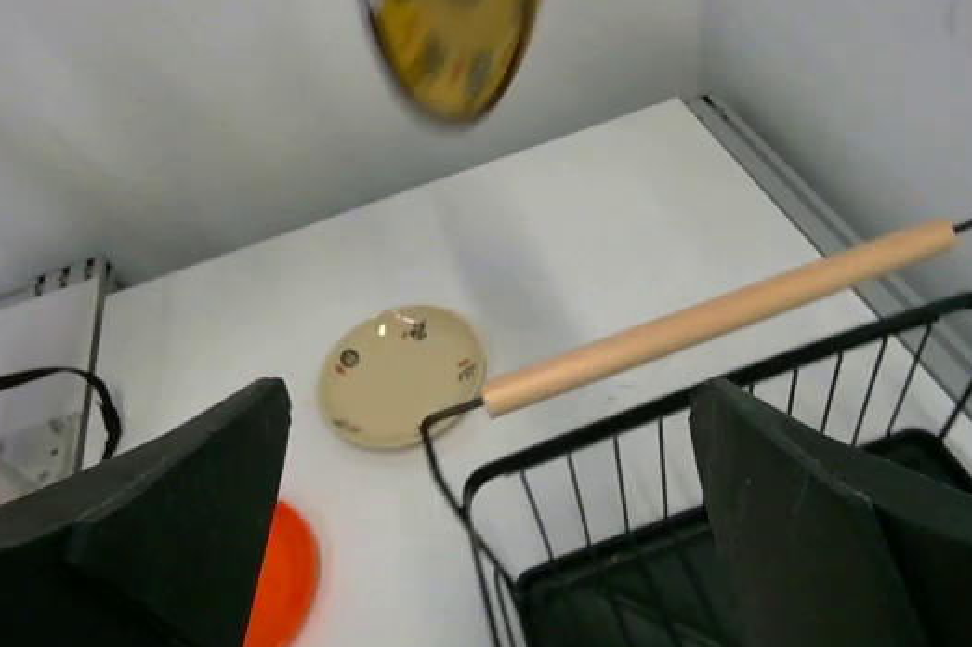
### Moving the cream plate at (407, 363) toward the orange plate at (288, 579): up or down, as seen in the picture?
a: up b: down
b

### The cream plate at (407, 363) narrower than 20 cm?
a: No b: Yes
b

